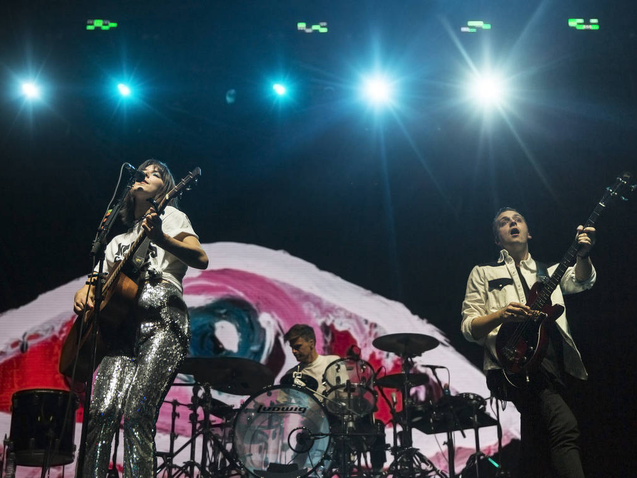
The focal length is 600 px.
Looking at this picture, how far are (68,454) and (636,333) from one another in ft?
17.4

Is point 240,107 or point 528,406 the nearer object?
point 528,406

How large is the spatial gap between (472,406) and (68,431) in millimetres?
3391

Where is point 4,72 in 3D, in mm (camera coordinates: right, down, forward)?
(-3568, -1889, 6751)

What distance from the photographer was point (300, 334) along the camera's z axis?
20.1 ft

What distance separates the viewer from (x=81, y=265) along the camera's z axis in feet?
21.2

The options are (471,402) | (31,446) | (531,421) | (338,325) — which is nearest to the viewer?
(531,421)

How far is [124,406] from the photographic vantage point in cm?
278

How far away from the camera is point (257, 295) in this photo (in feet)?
21.0

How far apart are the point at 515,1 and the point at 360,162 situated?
92.4 inches

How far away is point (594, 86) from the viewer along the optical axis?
264 inches

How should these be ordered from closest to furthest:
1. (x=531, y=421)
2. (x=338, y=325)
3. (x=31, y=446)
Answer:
(x=531, y=421) < (x=31, y=446) < (x=338, y=325)

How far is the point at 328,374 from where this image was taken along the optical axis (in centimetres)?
550

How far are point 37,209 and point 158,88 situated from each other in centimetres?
194

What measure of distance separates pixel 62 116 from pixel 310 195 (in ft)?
9.92

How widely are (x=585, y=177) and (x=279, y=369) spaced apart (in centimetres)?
395

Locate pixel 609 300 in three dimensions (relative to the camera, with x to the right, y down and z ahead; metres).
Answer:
(2.95, 0.62, 6.08)

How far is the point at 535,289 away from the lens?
374cm

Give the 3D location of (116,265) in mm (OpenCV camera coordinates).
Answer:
(-1086, 140, 3209)

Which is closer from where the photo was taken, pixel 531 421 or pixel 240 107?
pixel 531 421

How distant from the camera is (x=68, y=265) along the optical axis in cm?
644

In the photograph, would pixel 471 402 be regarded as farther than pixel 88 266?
No

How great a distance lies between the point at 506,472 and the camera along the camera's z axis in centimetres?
524
